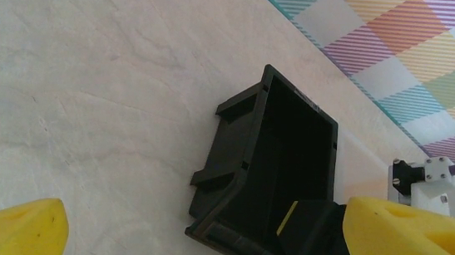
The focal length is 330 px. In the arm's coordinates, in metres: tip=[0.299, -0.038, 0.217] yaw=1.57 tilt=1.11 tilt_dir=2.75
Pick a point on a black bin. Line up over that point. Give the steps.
Black bin: at (272, 154)
Where the gripper would land: (34, 252)
Gap right in the picture ≈ 0.250 m
Gap up in the picture ≈ 0.119 m
Picture right, in the arm's axes = (cos(yaw), sin(yaw)) = (cos(1.57), sin(1.57)) = (0.001, 1.000)
Picture up, in the arm's axes = (-sin(yaw), cos(yaw)) = (-1.000, 0.001)
Move = gap right * picture right + gap up * picture up = 0.250 * (0.001, 1.000) + 0.119 * (-1.000, 0.001) = (-0.119, 0.250) m
New position = tip + move = (0.299, -0.038) + (-0.119, 0.250) = (0.180, 0.212) m
Length of the move = sqrt((-0.119)^2 + 0.250^2) = 0.277 m
Lined up already (within 0.02 m)? 0.277 >= 0.02, so no
